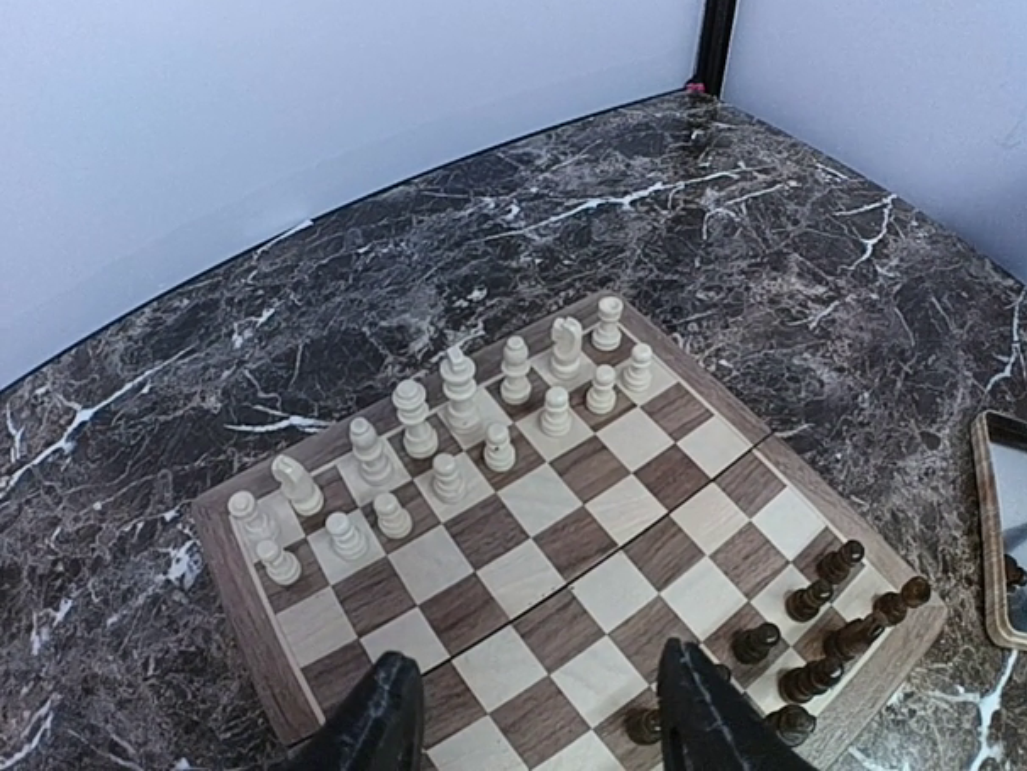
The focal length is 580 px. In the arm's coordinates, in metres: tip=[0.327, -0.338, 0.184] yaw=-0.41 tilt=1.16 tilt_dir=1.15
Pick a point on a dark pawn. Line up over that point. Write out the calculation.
Dark pawn: at (751, 648)
Spot straight below the gripper: (531, 747)
Offset right in the picture ≈ 0.093 m
Offset up in the picture ≈ 0.035 m
Picture right, in the arm's axes = (cos(yaw), sin(yaw)) = (cos(-0.41), sin(-0.41)) = (0.917, -0.399)
Picture up, in the arm's axes = (-sin(yaw), cos(yaw)) = (0.399, 0.917)
Move = offset right × picture right + offset up × picture up = 0.093 × (0.917, -0.399) + 0.035 × (0.399, 0.917) = (0.099, -0.005) m
Goal = tip + move = (0.327, -0.338) + (0.099, -0.005) = (0.426, -0.343) m
Length of the move = √(0.099² + (-0.005)²) = 0.099 m
Lined up to begin with (within 0.02 m)? 0.099 ≥ 0.02, so no
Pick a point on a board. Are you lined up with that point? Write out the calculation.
Board: at (656, 524)
Spot straight below the gripper: (531, 747)
Offset right in the picture ≈ 0.060 m
Offset up in the picture ≈ 0.102 m
Picture right, in the arm's axes = (cos(yaw), sin(yaw)) = (cos(-0.41), sin(-0.41)) = (0.917, -0.399)
Picture up, in the arm's axes = (-sin(yaw), cos(yaw)) = (0.399, 0.917)
Move = offset right × picture right + offset up × picture up = 0.060 × (0.917, -0.399) + 0.102 × (0.399, 0.917) = (0.096, 0.070) m
Goal = tip + move = (0.327, -0.338) + (0.096, 0.070) = (0.423, -0.268) m
Length of the move = √(0.096² + 0.070²) = 0.119 m
Lined up (within 0.02 m)? 0.119 ≥ 0.02, so no
